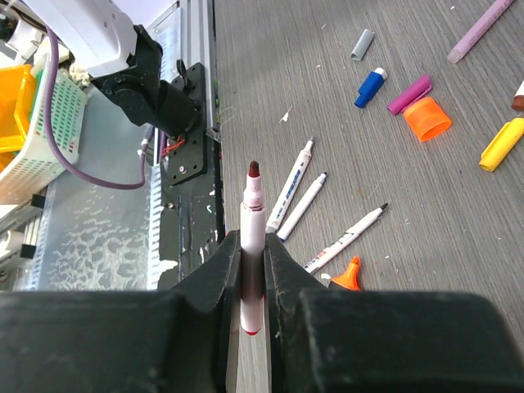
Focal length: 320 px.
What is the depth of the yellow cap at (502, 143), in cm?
22.9
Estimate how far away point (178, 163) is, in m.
0.456
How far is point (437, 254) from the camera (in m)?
0.246
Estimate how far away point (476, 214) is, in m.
0.239
